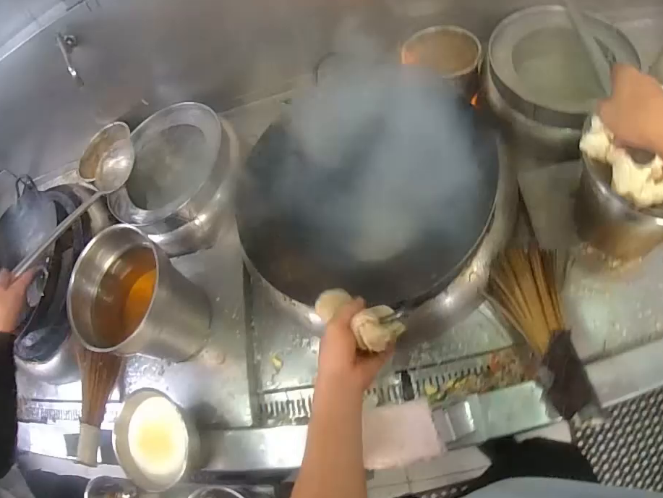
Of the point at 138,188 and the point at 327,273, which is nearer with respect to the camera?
the point at 327,273

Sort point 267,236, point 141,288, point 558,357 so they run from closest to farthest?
point 558,357 → point 267,236 → point 141,288

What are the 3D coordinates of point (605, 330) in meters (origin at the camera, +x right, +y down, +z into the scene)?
(0.447, 0.148, 0.629)

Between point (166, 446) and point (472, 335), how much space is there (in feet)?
1.948

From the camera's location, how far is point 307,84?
2.594 ft

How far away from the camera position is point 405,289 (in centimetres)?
60.5

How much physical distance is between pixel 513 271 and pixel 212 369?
58.1 cm

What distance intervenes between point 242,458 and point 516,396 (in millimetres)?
493

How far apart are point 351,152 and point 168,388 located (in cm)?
58.8

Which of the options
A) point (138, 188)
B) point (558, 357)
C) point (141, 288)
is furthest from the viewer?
point (138, 188)

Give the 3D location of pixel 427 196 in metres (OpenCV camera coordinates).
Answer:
(0.140, -0.076, 0.634)

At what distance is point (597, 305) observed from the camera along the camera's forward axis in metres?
0.647

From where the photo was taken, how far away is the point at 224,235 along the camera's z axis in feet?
3.162

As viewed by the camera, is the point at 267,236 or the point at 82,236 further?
the point at 82,236

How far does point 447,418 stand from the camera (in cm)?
60.8

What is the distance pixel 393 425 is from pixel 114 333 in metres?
0.554

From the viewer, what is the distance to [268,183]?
2.319 feet

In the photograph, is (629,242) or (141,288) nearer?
(629,242)

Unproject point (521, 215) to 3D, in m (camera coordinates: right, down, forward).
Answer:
(0.350, -0.059, 0.768)

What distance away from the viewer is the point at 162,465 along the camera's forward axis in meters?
0.669

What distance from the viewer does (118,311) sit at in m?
0.803

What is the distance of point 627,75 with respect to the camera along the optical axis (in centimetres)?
31.4

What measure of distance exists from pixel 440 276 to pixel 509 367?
232 millimetres
